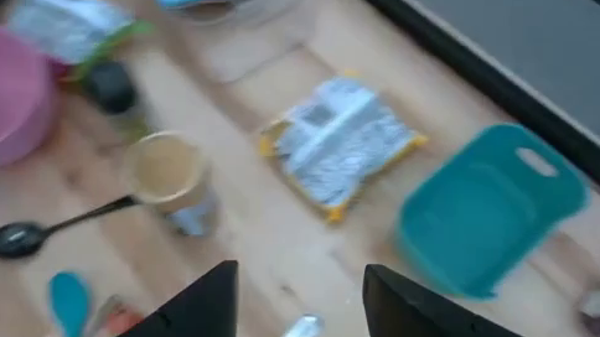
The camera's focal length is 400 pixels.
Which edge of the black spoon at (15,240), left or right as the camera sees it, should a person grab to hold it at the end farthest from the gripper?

Left.

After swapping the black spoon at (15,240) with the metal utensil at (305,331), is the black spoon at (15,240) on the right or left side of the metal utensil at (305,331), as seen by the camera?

Right.

